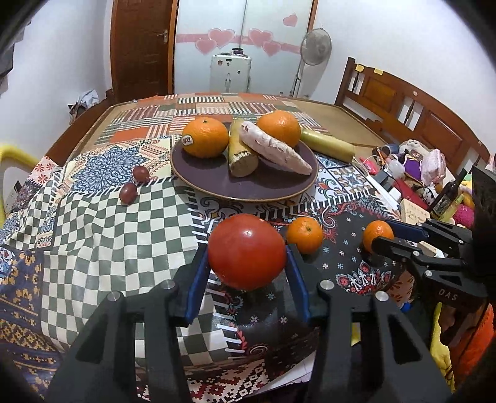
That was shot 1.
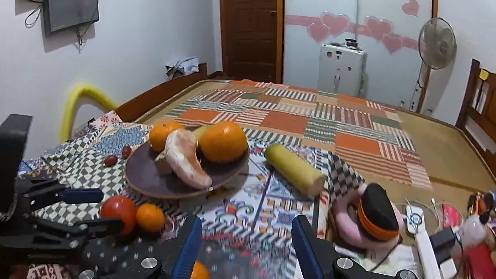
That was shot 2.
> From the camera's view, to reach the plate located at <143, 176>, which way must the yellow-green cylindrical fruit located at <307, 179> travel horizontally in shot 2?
left
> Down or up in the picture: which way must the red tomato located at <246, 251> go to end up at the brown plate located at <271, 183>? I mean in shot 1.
up
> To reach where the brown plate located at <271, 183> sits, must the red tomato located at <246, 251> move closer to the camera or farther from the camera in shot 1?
farther
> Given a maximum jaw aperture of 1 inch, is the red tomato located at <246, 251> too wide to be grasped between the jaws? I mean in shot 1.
Yes
